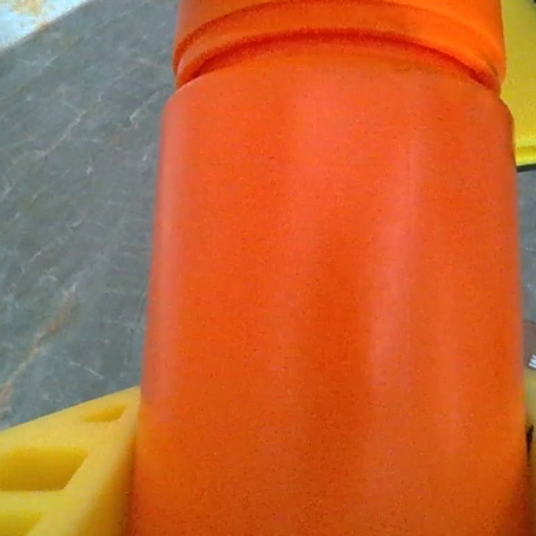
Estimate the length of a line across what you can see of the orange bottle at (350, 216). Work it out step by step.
True size ~ 4.6 cm
Endpoints: (156, 216), (516, 216)
Size in the image = 516 - 156 = 360 px
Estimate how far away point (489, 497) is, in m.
0.062
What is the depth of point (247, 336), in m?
0.060
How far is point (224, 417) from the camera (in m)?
0.060
